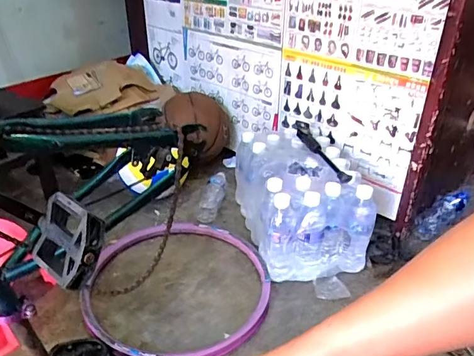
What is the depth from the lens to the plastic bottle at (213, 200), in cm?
127.0
